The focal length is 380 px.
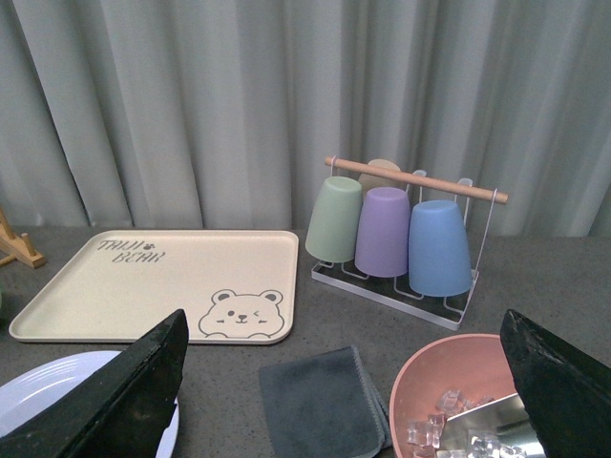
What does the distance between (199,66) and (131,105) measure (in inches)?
4.96

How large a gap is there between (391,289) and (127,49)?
0.531 m

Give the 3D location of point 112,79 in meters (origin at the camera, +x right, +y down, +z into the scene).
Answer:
(-0.318, -0.252, 0.618)

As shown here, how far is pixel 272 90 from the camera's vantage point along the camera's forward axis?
61.5cm

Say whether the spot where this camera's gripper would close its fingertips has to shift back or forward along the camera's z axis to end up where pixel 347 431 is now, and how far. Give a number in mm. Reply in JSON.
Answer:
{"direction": "forward", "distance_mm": 271}

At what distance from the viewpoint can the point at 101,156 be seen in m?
0.673

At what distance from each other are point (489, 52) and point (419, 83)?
0.359 feet

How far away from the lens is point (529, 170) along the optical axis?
658mm

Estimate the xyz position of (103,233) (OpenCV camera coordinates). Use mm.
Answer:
(-387, 0, 722)

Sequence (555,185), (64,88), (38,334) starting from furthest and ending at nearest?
(555,185)
(64,88)
(38,334)

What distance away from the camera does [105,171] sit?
688 mm

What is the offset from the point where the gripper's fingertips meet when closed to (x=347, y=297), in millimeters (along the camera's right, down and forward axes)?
(53, 72, 465)

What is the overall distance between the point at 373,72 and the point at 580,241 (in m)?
0.488

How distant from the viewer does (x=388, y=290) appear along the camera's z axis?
0.560 meters

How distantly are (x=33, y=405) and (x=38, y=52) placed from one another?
50.0 cm

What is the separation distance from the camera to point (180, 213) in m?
0.727

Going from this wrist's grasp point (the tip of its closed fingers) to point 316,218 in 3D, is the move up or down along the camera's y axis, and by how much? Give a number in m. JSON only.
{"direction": "up", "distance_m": 0.045}

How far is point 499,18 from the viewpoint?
559 millimetres

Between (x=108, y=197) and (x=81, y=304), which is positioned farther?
(x=108, y=197)

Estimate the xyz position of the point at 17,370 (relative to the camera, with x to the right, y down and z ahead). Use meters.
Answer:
(-0.354, 0.168, 0.461)

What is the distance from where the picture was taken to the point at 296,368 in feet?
1.438

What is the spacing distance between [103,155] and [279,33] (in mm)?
373

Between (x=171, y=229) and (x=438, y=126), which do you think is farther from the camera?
(x=171, y=229)

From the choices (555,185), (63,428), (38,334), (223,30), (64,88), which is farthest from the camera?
(555,185)

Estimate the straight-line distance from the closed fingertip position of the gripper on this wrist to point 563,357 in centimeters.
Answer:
5.1

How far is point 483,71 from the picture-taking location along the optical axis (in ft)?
1.940

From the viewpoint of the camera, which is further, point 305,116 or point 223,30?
point 305,116
